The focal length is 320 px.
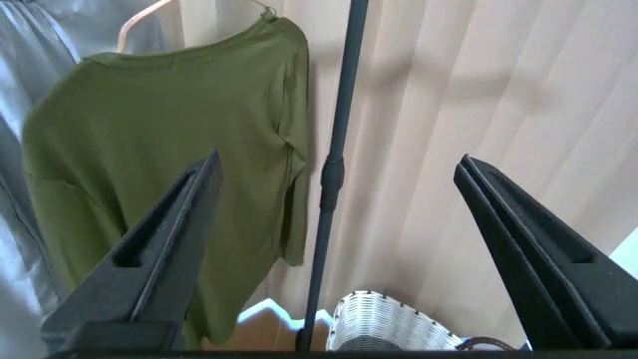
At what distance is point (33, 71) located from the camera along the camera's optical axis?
46.9 cm

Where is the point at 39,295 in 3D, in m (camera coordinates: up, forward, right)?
(-0.182, 0.504, -0.436)

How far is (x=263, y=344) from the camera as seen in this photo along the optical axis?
1016mm

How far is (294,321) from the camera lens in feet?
3.545

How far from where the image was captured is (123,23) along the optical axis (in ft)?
1.654

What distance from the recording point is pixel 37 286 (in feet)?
1.638

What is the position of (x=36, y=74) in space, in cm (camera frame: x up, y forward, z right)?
(15.7, 47.1, -41.3)

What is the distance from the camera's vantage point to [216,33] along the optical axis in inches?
20.94

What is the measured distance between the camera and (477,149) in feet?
2.304

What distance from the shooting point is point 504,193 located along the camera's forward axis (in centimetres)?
12.0

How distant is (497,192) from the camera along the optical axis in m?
0.121

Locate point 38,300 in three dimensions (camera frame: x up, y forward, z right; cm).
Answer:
(-18.9, 50.2, -43.6)
